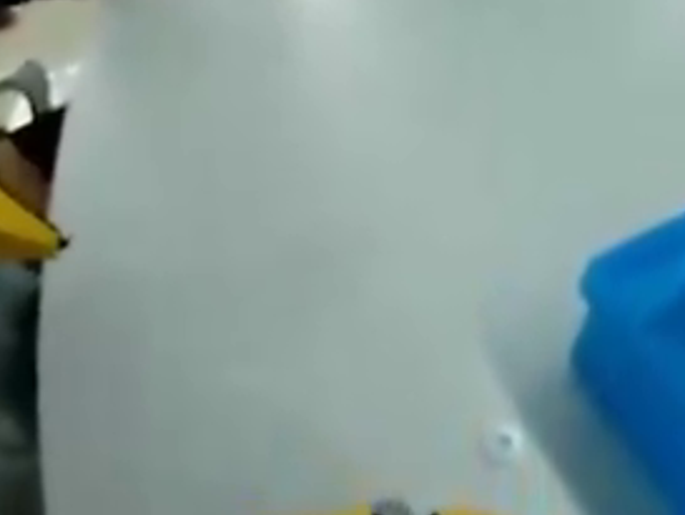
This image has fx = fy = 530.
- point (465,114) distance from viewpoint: 31.1 centimetres
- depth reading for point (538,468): 17.2 centimetres
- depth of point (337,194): 27.5 centimetres
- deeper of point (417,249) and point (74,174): Point (74,174)
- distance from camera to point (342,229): 25.9 centimetres
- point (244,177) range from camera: 29.3 centimetres
